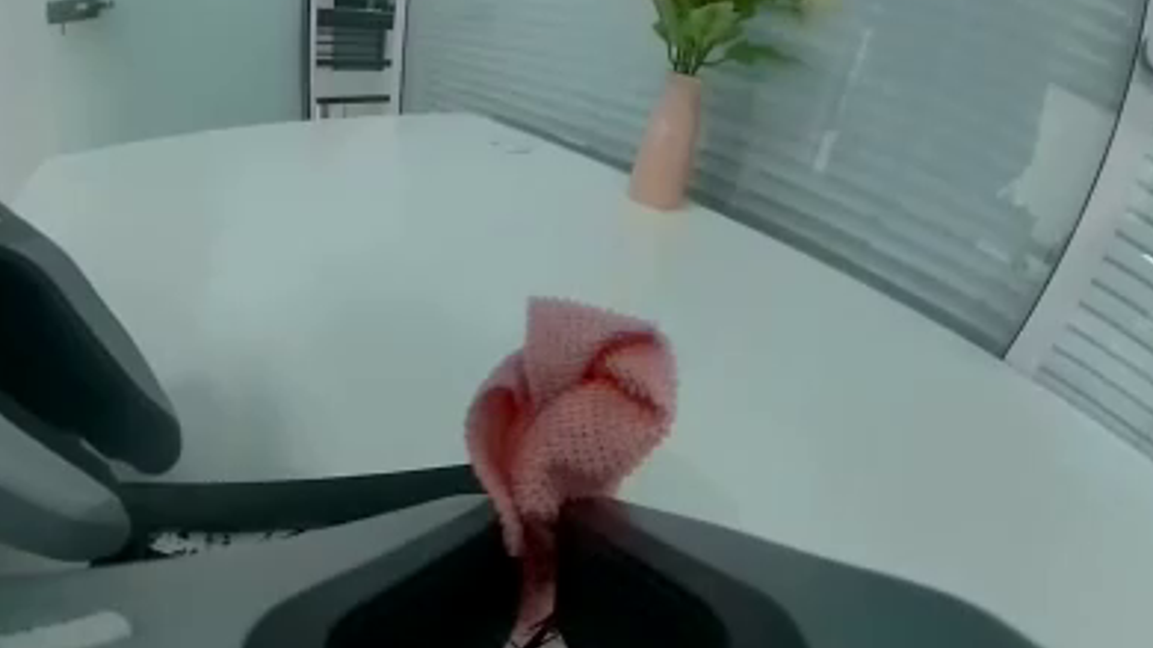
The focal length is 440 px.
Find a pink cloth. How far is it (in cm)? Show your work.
Pixel: (572, 412)
Edges: (468, 411), (609, 491)
Size in pixels = sqrt((609 - 468)^2 + (491 - 411)^2) = 162 px
Actual size: about 3.9 cm
Distance = focal length * actual size / size in pixels = 440 * 3.9 / 162 = 10.6 cm
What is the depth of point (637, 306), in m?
0.26
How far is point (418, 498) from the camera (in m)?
0.13
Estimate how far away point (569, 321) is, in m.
0.11
